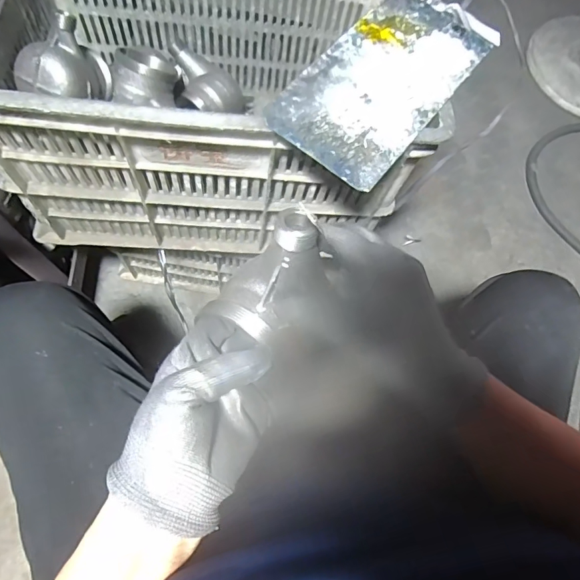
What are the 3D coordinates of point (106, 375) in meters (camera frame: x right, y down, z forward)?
(-0.167, 0.078, 0.391)

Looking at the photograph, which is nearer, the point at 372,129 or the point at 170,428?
the point at 170,428

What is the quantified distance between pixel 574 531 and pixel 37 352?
0.391 m

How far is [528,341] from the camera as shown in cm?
42.1

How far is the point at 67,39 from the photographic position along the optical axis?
1.498 feet

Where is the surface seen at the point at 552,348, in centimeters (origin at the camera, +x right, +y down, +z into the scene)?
(25.2, 5.6, 41.1)

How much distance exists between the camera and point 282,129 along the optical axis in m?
0.364

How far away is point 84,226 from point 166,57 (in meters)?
0.278

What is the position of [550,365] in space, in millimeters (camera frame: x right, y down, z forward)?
(249, 72, 410)

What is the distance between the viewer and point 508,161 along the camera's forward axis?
105.8 cm

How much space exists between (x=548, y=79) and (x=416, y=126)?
3.294 feet

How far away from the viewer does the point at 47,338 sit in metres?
0.367

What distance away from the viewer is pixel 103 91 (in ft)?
1.663

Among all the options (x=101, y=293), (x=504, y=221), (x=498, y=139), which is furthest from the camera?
(x=498, y=139)

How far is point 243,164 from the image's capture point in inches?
17.12

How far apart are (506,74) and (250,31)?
836 millimetres

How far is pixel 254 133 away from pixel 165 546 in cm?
30.8

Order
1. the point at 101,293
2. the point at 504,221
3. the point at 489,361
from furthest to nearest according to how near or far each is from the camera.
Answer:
the point at 504,221, the point at 101,293, the point at 489,361

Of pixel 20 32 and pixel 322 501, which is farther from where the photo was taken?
pixel 20 32

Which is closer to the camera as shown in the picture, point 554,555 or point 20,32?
point 554,555

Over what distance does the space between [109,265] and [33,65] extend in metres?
0.442

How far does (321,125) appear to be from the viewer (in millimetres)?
371

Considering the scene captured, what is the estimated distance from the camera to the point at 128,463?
0.226 meters
